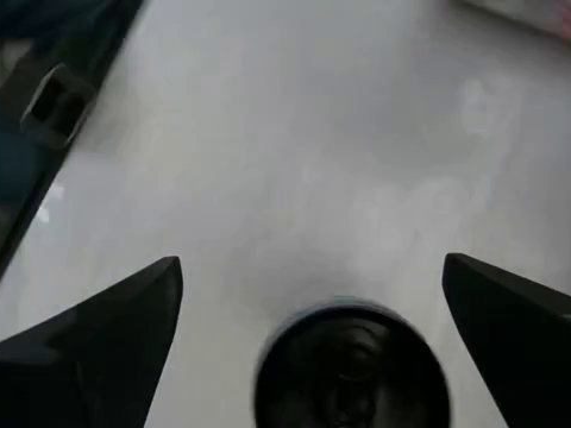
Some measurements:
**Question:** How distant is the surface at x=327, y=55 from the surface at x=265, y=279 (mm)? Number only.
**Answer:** 170

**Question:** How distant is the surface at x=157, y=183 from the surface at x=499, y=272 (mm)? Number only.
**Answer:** 239

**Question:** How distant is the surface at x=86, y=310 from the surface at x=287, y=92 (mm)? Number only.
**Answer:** 242

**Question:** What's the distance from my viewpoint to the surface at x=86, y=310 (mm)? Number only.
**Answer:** 70

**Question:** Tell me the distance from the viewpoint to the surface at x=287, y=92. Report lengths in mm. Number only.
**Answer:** 284

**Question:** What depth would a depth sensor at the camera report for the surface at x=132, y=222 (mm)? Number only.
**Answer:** 276

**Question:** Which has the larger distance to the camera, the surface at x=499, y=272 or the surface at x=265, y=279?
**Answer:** surface at x=265, y=279

